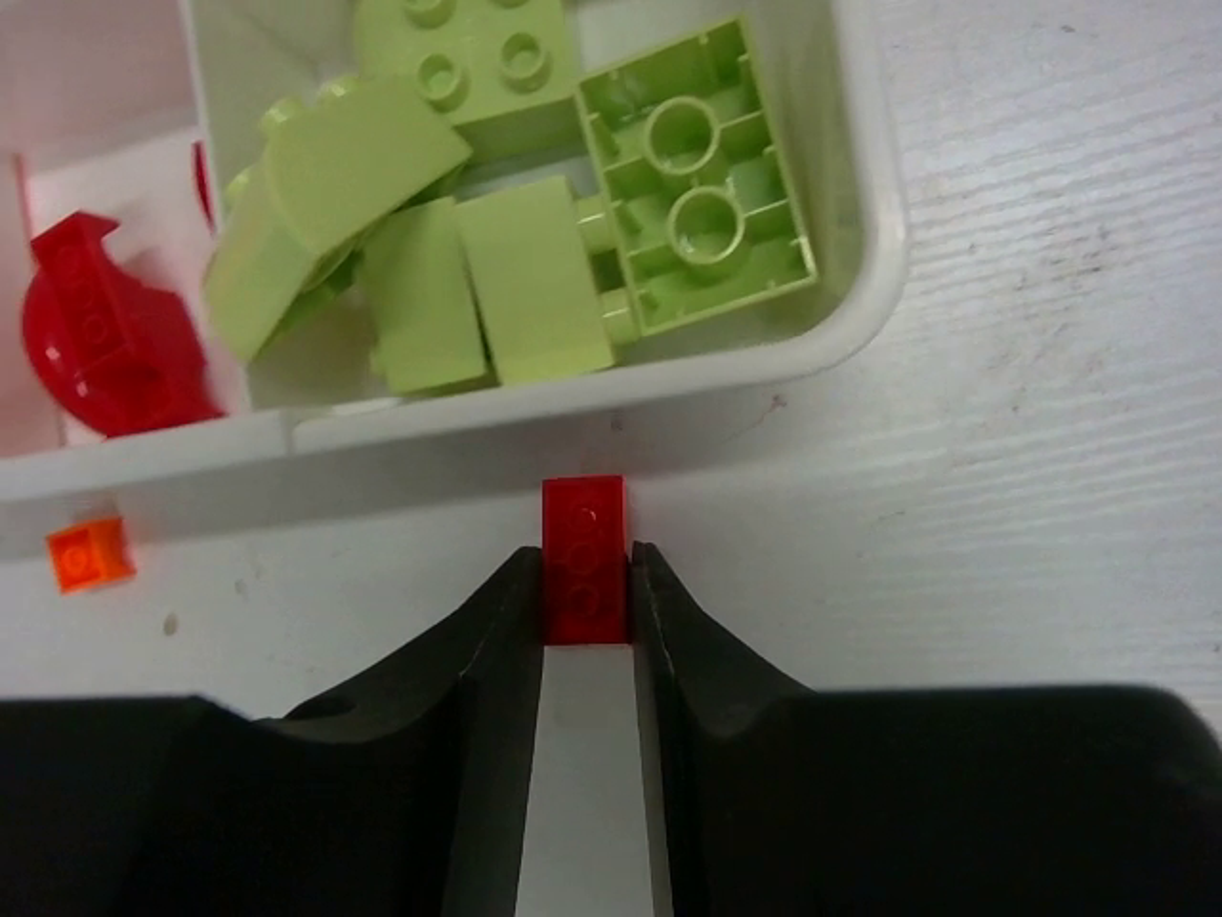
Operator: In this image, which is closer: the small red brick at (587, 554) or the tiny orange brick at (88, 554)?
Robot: The small red brick, I think.
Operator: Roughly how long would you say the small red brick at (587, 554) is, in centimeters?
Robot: It's 3.0 centimeters long.
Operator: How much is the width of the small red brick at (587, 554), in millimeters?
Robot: It's about 15 millimeters across.
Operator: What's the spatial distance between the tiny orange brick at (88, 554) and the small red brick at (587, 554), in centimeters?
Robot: That's roughly 13.6 centimeters.
